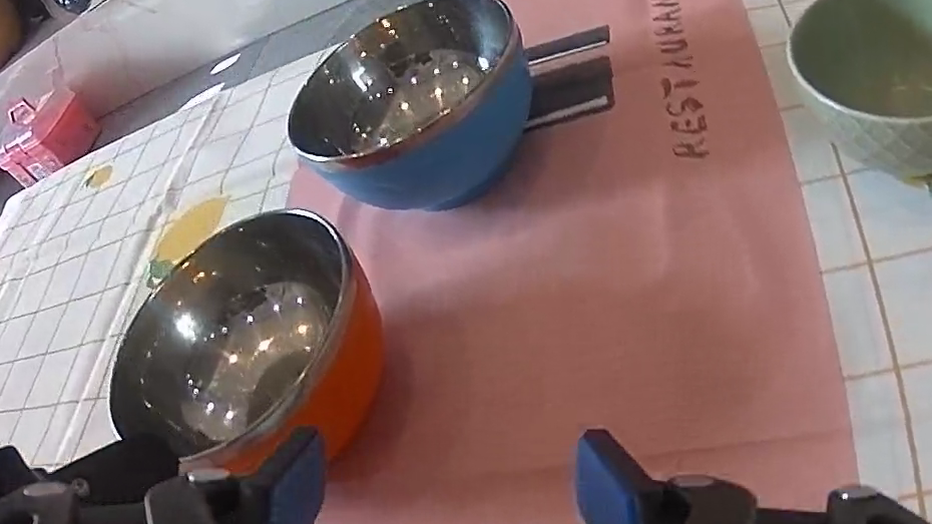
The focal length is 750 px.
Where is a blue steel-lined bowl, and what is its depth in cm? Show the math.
Pixel: (373, 112)
Edges: (297, 151), (530, 73)
Size in pixels = √((530 - 297)² + (151 - 73)²) = 246 px
Actual size ≈ 12.0 cm
Distance = focal length × actual size / size in pixels = 750 × 12.0 / 246 = 36.6 cm
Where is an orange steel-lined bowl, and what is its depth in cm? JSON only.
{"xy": [256, 339], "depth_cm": 32.9}
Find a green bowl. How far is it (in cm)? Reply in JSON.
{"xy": [902, 67], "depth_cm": 27.8}
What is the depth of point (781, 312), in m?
0.262
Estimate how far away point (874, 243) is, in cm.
25.9
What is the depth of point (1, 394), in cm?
50.1
